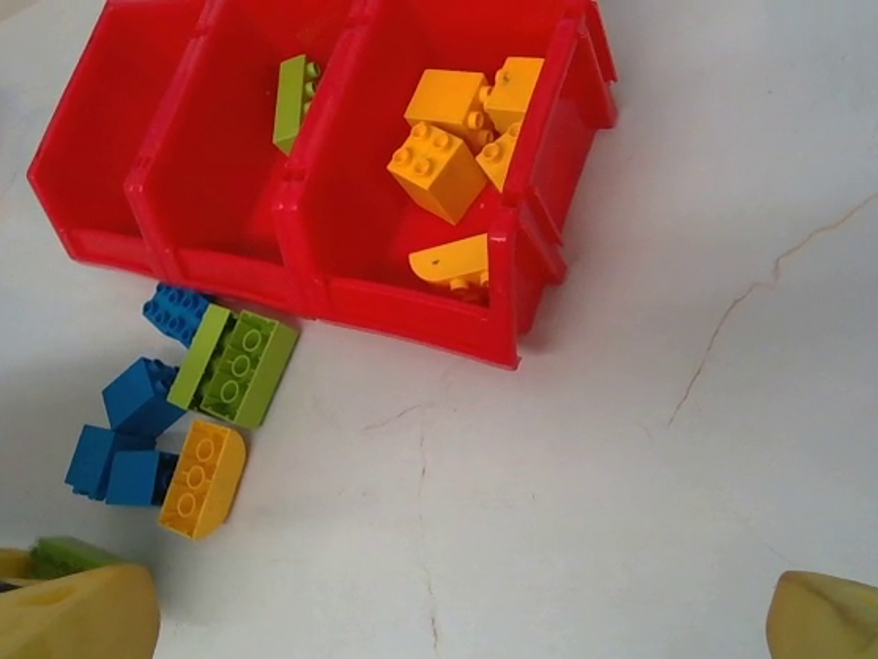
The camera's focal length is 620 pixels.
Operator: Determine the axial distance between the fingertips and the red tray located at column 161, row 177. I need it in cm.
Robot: 30 centimeters.
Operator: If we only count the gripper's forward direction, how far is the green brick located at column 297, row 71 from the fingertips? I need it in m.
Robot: 0.37 meters.
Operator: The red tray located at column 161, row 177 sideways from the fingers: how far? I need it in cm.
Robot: 18 centimeters to the left.
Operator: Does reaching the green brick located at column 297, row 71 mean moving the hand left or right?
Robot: Left.
